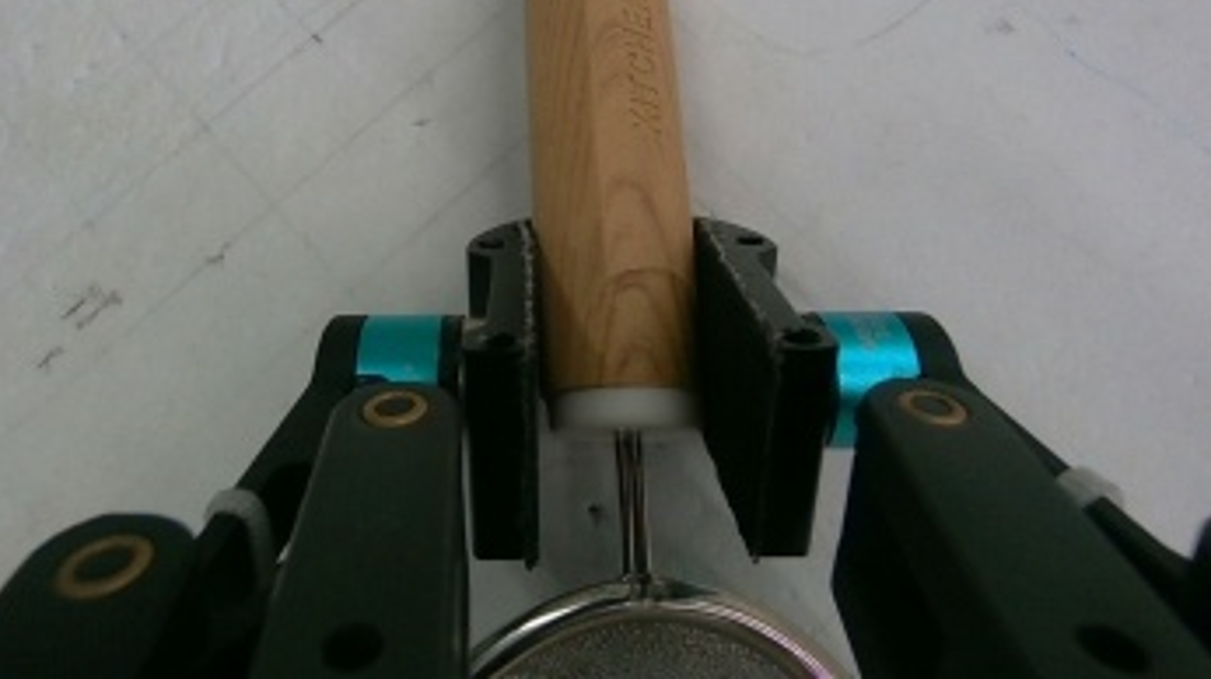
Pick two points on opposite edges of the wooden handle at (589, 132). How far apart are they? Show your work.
True size ≈ 1.8 cm
Edge pixels: (534, 136), (681, 127)
Apparent size = √((681 − 534)² + (136 − 127)²) = 147 px
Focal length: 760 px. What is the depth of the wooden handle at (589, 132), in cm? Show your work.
Distance = focal length × true size ÷ apparent size = 760 × 1.8 ÷ 147 = 9.3 cm
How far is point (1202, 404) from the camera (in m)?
0.103
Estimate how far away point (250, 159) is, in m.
0.125
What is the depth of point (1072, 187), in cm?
11.3
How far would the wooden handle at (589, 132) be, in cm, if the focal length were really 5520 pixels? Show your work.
Distance = focal length × true size ÷ apparent size = 5520 × 1.8 ÷ 147 = 67.6 cm
